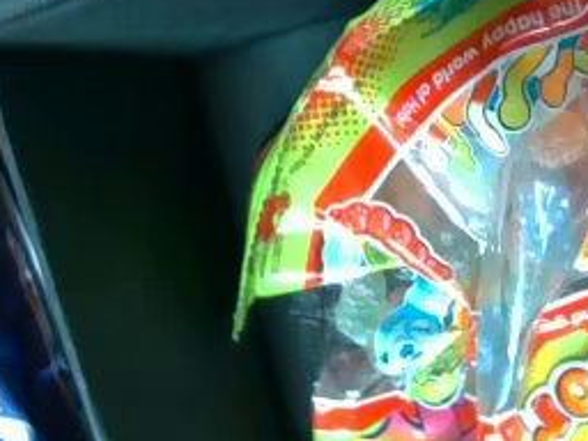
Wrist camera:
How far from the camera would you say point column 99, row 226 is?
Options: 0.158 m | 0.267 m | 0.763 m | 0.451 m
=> 0.158 m
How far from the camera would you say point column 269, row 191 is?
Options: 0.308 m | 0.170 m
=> 0.170 m
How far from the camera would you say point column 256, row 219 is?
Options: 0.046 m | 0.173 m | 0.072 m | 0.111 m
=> 0.173 m
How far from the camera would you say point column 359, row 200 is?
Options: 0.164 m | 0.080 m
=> 0.164 m
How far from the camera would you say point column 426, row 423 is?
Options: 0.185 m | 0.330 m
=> 0.185 m
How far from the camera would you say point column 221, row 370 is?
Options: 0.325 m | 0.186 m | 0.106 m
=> 0.186 m
